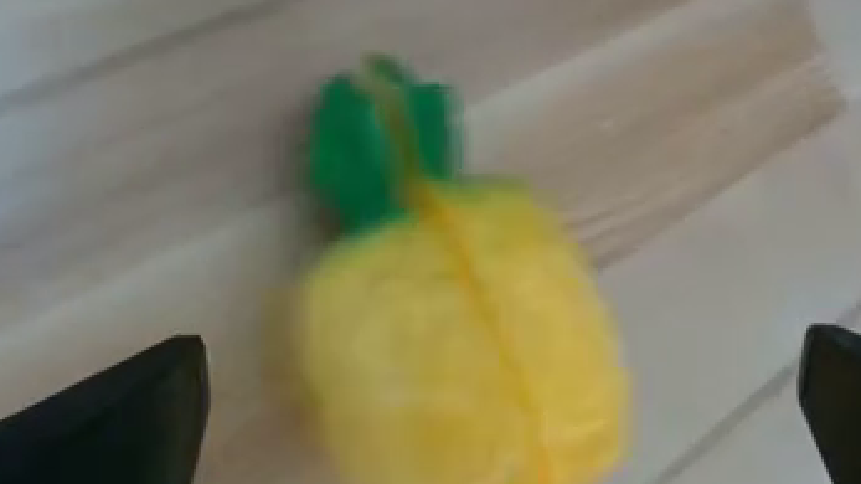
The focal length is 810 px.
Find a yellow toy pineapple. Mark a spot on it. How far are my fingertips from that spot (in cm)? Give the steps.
Where the fingertips would meet: at (502, 366), depth ≈ 11.0 cm
Yellow toy pineapple: at (465, 378), depth ≈ 10.9 cm
Ahead = object depth - fingertip depth = 10.9 - 11.0 = -0.1 cm
Right of the fingertips ≈ -0.5 cm
Down from the fingertips ≈ 0.2 cm
Total distance = √(ahead² + right² + down²) = √((-0.1)² + (-0.5)² + 0.2²) = 0.5 cm
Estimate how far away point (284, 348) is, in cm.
13.8
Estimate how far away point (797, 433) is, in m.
0.189
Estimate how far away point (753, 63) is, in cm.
19.9
